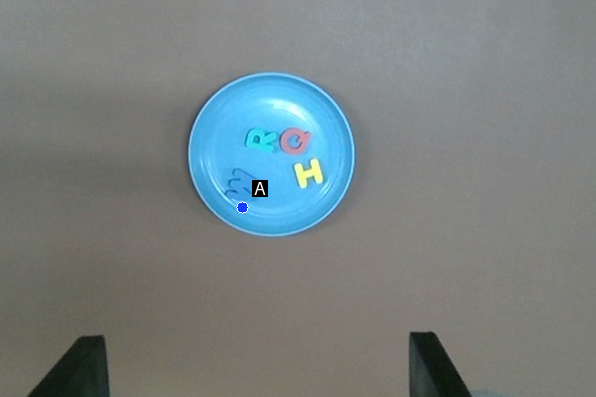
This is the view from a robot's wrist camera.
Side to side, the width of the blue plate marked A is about twenty centimetres.
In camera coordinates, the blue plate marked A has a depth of sixty-four centimetres.
